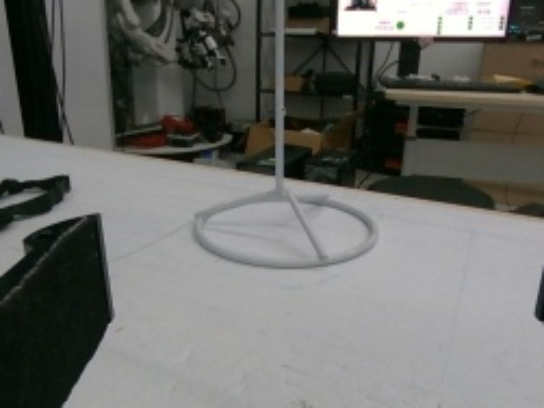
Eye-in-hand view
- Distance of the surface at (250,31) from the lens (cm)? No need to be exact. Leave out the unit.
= 349
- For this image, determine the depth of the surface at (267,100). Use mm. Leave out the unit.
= 3579
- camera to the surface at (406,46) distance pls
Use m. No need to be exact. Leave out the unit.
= 1.78
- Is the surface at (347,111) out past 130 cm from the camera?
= Yep.
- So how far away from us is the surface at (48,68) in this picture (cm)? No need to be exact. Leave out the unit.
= 140
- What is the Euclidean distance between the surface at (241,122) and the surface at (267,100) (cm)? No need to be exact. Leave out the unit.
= 27
